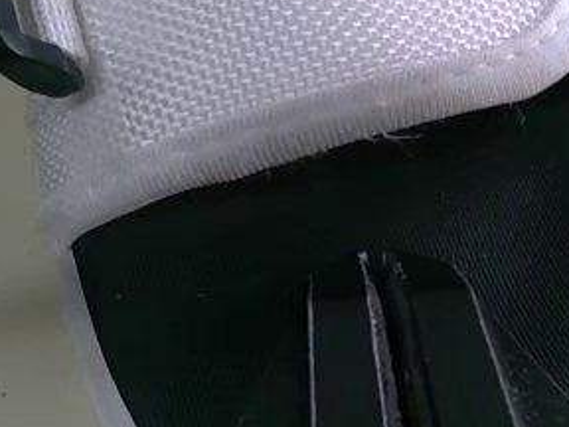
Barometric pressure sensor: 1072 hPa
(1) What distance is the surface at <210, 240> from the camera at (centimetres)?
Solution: 10.5 centimeters.
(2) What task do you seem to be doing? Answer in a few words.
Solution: Handling a fabric item
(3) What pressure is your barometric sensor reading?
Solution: My barometric sensor is reading 1072 hPa.
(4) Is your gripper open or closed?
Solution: Closed, or nearly so
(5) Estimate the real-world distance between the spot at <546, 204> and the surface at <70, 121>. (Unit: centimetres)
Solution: 6.4 centimeters.
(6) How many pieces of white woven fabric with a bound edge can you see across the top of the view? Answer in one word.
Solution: One
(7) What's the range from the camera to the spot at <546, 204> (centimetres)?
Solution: 10.4 centimeters.
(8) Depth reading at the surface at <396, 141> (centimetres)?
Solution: 10.7 centimeters.
